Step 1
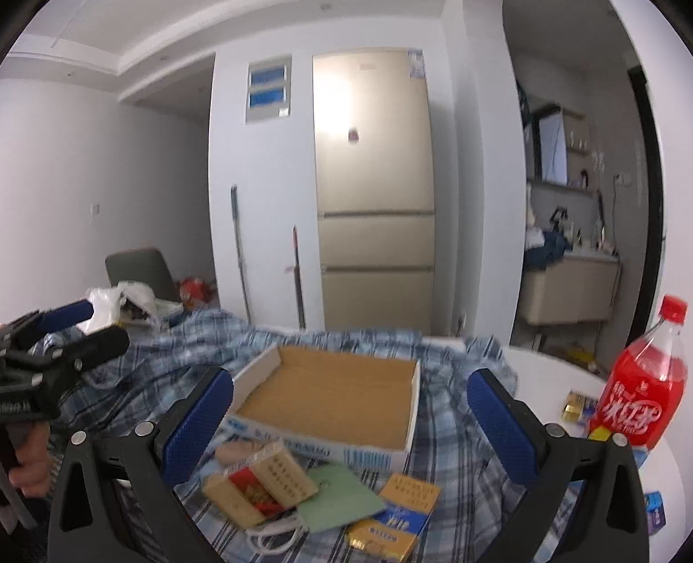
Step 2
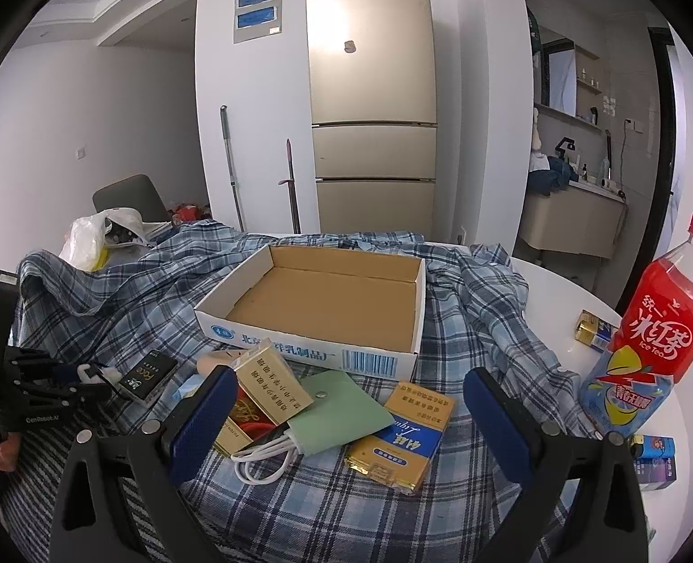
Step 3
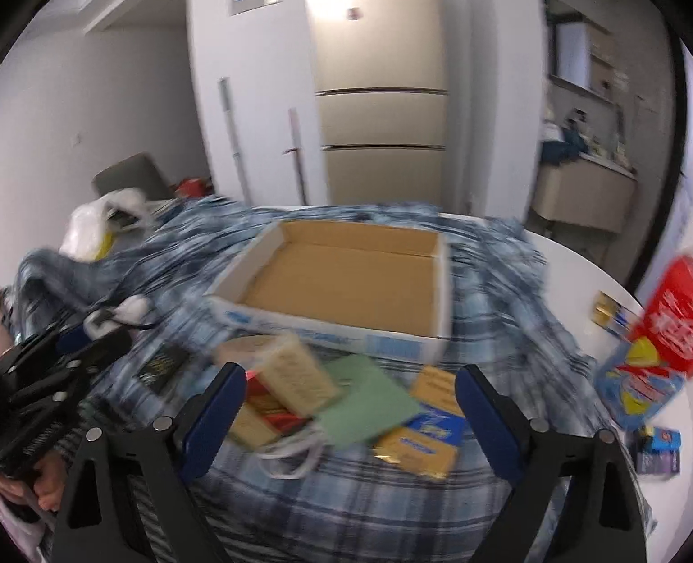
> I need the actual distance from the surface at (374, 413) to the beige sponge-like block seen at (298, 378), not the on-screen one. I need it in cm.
6.0 centimetres or so.
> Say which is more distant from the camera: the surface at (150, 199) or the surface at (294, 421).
It would be the surface at (150, 199).
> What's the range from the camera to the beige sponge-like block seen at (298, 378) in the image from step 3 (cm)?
Its depth is about 17.7 centimetres.
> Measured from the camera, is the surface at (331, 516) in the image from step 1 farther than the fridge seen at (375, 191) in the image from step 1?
no
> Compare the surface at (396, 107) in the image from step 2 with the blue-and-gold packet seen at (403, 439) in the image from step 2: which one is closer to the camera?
The nearer one is the blue-and-gold packet seen at (403, 439) in the image from step 2.
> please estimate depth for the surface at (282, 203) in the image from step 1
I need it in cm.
Its depth is about 172.5 centimetres.
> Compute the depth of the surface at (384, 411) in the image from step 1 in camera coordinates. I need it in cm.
Roughly 34.3 centimetres from the viewpoint.
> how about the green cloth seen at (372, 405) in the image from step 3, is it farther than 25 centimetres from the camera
no
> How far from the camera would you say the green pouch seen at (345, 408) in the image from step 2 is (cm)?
Its depth is about 19.8 centimetres.
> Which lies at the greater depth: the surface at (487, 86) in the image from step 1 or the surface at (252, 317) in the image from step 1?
It would be the surface at (252, 317) in the image from step 1.
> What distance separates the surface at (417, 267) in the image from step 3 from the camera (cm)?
Somewhere near 35.5 centimetres.
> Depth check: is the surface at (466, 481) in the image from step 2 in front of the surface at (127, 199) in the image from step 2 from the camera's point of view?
yes
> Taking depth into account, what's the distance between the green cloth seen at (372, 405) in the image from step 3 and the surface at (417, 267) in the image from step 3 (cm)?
About 21.3 centimetres, straight-line.
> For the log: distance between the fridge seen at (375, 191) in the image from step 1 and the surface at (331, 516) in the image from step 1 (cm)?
roughly 115.7 centimetres
